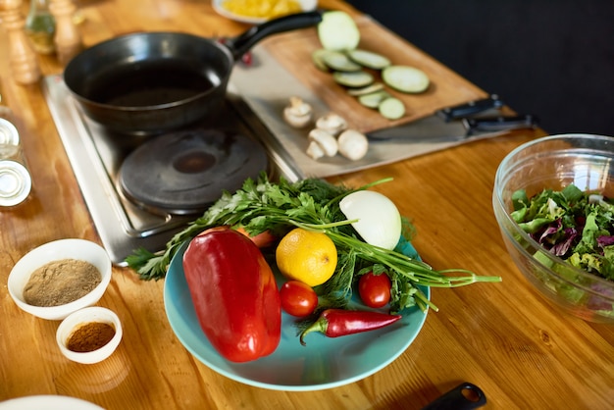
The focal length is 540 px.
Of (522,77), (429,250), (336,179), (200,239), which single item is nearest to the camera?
(200,239)

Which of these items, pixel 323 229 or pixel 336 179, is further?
pixel 336 179

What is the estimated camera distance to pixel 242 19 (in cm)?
167

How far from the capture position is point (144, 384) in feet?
2.37

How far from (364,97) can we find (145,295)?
739 millimetres

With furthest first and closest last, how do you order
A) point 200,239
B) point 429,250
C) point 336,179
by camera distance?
point 336,179, point 429,250, point 200,239

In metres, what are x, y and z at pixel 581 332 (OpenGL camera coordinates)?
(0.41, -0.19, -0.81)

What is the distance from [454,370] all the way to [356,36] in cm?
104

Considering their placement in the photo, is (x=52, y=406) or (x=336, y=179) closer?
(x=52, y=406)

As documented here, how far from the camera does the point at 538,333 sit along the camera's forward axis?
81 centimetres

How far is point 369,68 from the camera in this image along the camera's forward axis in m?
1.48

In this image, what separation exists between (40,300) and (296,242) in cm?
38

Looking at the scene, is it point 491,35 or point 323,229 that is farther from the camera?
point 491,35

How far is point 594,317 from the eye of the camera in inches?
30.6

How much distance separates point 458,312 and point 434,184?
0.34 m

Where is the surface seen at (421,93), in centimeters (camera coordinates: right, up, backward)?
(29, 28, -136)

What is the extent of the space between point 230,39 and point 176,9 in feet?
1.60

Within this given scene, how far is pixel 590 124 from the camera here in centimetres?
219

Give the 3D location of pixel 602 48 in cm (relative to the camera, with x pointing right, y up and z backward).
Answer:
(111, 59, -204)

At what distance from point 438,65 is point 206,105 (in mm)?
687

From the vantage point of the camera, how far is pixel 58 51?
1.45 metres

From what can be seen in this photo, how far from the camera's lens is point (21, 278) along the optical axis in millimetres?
804

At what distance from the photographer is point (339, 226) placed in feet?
2.74
